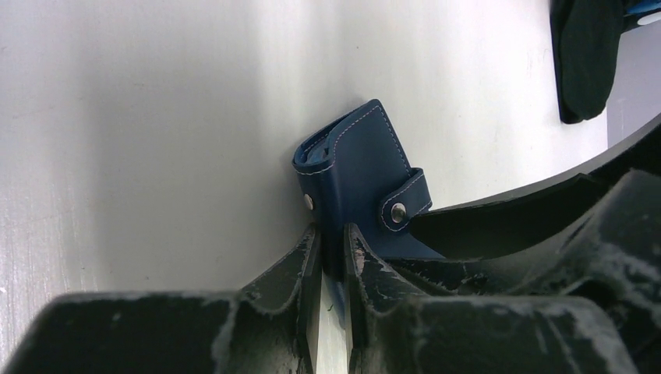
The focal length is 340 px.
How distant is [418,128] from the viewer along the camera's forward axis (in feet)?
0.615

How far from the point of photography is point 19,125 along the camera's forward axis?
0.285ft

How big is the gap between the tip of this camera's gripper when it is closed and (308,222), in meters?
0.012

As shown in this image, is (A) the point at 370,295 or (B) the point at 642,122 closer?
(A) the point at 370,295

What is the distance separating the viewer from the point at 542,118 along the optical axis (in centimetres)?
29.5

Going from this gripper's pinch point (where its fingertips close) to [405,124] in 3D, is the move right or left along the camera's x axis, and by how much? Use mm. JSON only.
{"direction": "right", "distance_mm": 39}

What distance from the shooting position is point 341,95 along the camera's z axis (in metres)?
0.153

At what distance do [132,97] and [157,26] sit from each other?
0.025 meters

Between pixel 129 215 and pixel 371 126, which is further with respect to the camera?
pixel 371 126

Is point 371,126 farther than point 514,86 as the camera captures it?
No

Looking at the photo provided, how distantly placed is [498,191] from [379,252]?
0.459 ft

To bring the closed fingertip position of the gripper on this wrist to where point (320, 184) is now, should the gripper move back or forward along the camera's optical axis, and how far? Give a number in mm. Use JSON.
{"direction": "back", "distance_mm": 25}

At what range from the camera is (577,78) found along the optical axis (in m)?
0.343

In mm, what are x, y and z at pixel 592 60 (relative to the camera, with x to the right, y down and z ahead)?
(276, -137, 359)

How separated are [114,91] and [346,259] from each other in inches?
3.36

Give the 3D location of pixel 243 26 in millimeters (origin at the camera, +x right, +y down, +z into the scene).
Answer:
(-34, -60, 124)

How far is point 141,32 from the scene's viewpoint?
0.341 feet

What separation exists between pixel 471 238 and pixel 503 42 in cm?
18.0

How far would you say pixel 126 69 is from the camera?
0.333 feet

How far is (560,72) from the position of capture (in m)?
0.320

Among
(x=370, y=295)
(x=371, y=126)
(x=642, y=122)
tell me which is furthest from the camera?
(x=642, y=122)

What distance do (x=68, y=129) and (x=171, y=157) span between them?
0.089ft

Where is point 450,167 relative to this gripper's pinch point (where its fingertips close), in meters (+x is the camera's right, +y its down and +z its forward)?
(0.073, -0.031, 0.058)

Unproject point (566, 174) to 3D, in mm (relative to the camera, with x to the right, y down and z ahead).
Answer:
(74, -4, 107)

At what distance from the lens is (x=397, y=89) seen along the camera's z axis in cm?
17.7

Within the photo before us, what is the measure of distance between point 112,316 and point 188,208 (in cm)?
8.6

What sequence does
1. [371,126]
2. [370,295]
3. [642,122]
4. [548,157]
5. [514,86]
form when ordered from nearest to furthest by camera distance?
[370,295] → [371,126] → [514,86] → [548,157] → [642,122]
